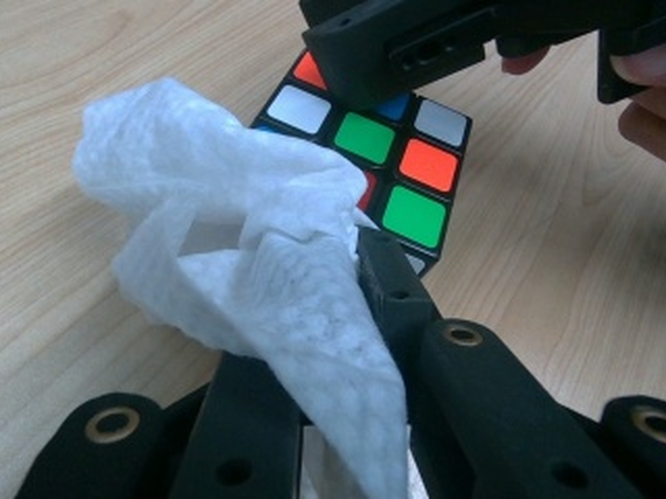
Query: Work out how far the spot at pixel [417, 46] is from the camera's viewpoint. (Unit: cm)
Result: Approx. 10.9 centimeters.
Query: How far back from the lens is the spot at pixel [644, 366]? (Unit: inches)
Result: Approx. 7.0 inches.
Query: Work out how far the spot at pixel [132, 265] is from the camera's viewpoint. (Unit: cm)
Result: Approx. 8.5 centimeters.
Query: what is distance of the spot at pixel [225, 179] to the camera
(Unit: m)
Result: Approx. 0.084 meters.
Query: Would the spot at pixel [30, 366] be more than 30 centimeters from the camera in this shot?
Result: No.
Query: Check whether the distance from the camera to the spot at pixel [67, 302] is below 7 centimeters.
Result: No.
